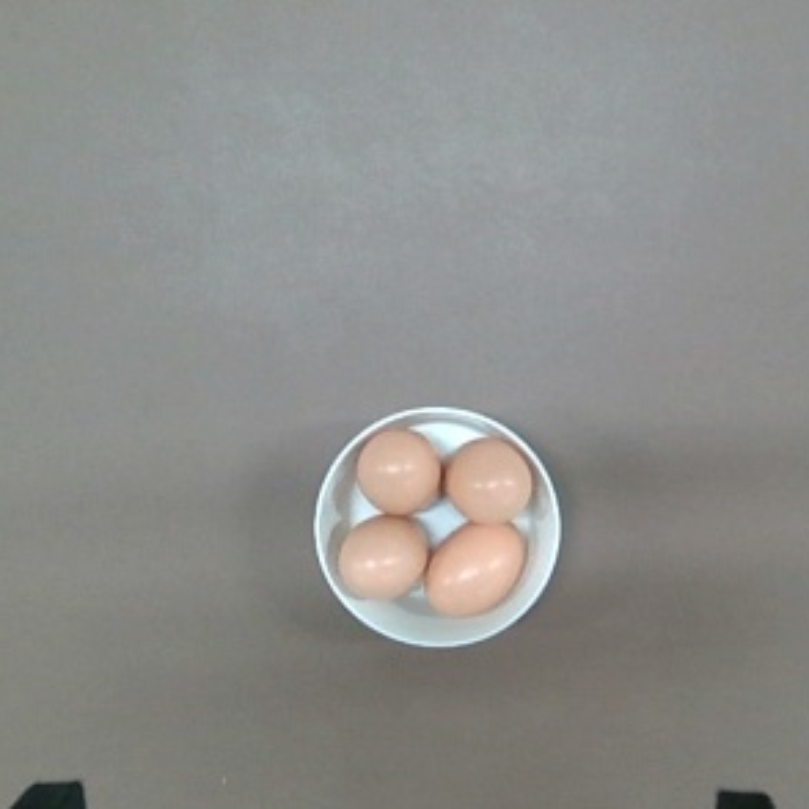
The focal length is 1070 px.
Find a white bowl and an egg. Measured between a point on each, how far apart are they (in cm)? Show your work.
White bowl: at (408, 620), depth ~ 53.5 cm
Egg: at (477, 565), depth ~ 51.5 cm
Gap across the image ~ 4.6 cm
Depth gap = 53.5 - 51.5 = 2.0 cm
Distance = sqrt(gap across the image**2 + depth gap**2) = sqrt(4.6**2 + 2.0**2) = 5.0 cm
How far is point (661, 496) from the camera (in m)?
0.562
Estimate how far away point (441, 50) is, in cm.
53.4
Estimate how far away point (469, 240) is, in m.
0.545
